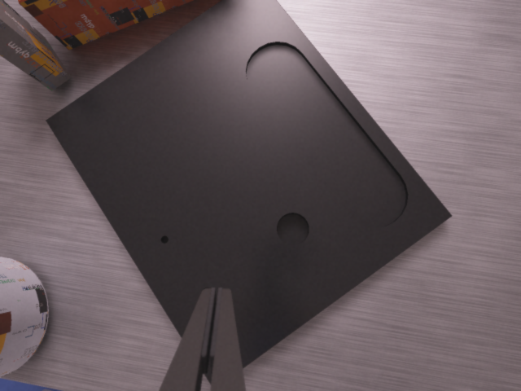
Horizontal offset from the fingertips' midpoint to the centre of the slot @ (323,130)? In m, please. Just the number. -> 0.10
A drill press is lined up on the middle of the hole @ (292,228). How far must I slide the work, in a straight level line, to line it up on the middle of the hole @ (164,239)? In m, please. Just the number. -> 0.08
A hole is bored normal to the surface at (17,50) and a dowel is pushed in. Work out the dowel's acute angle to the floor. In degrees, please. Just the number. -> 0
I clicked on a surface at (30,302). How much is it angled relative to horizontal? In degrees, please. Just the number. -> 90
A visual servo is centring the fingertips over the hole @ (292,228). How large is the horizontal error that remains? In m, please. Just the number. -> 0.04
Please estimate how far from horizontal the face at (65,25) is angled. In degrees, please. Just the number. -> 90
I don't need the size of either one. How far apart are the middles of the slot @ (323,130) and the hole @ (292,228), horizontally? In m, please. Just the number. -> 0.06
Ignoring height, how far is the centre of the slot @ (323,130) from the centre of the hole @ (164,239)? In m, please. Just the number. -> 0.12
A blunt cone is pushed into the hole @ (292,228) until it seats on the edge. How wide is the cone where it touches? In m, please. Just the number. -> 0.02
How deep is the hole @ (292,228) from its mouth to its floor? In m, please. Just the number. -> 0.01
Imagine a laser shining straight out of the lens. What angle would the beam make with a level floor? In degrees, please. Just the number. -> 81
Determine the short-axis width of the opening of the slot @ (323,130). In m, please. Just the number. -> 0.04
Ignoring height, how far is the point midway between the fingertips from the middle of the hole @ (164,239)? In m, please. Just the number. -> 0.06
